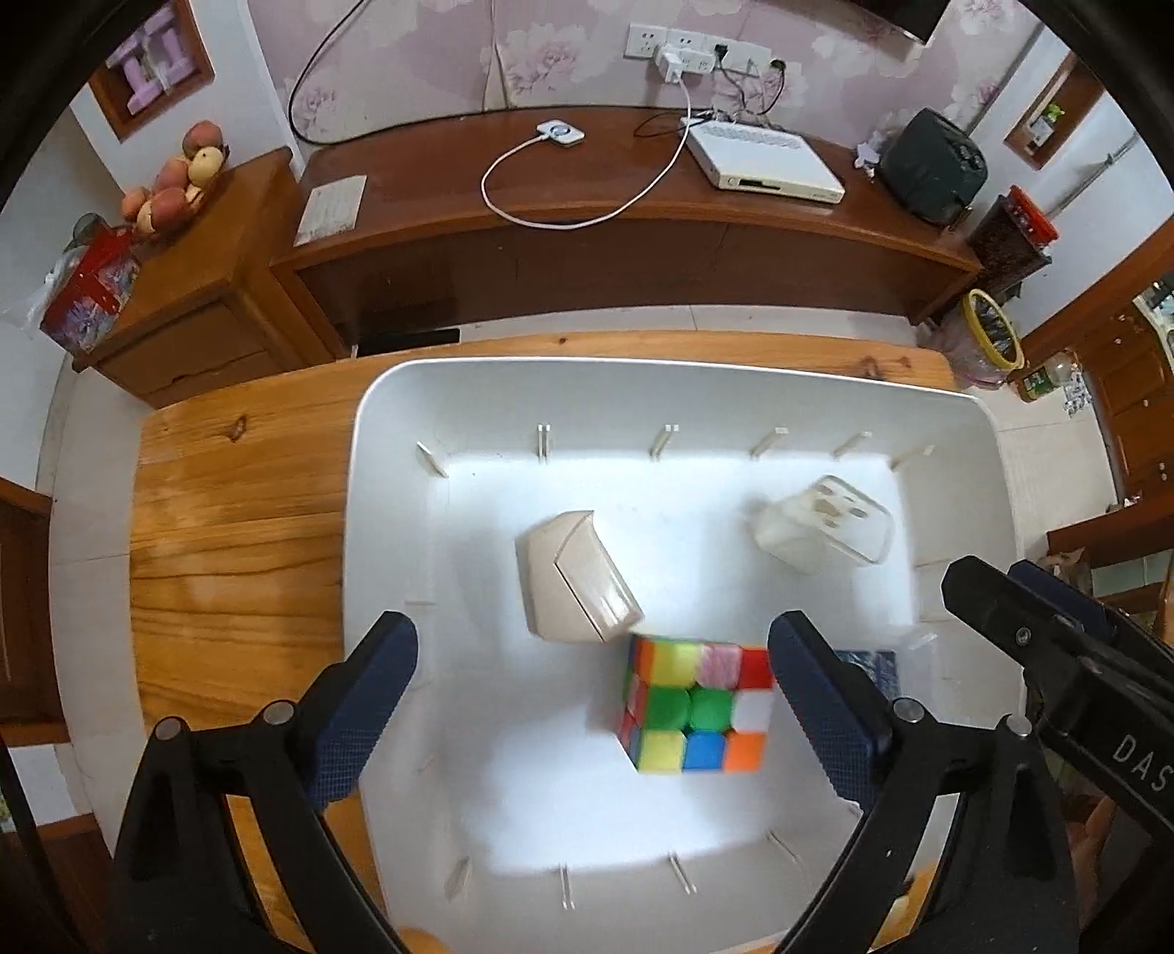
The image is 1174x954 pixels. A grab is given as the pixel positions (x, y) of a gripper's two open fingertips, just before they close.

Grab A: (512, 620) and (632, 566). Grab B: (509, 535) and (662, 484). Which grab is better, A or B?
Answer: A

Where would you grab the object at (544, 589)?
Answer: [[505, 618], [629, 554]]

